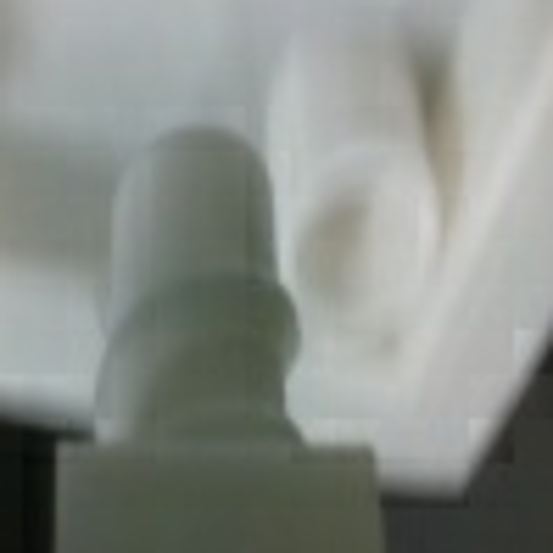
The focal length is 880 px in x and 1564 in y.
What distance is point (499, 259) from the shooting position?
190 millimetres

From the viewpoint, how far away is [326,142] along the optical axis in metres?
0.175

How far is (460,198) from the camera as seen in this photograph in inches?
7.38

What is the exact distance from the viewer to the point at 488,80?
0.596 ft

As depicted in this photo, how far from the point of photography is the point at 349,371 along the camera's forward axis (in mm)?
201

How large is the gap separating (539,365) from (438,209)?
73 millimetres

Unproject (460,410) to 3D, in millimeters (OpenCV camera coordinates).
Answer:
(42, 18, 212)

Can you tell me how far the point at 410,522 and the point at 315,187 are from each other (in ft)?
0.409

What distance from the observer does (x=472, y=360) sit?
20.4 centimetres

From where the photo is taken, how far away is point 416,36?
0.193 metres

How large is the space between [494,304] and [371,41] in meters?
0.043

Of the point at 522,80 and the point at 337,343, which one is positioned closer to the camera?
the point at 522,80

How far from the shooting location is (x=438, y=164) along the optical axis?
7.75 inches

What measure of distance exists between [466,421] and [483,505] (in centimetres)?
7.3

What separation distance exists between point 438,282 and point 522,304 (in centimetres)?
1.9

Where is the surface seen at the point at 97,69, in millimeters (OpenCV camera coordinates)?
(-38, -25, 187)

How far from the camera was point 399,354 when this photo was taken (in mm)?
201

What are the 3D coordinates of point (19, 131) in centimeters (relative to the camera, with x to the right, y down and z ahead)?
(-5.6, -1.8, 18.7)

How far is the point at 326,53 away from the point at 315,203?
0.062 ft

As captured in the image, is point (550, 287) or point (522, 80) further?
point (550, 287)
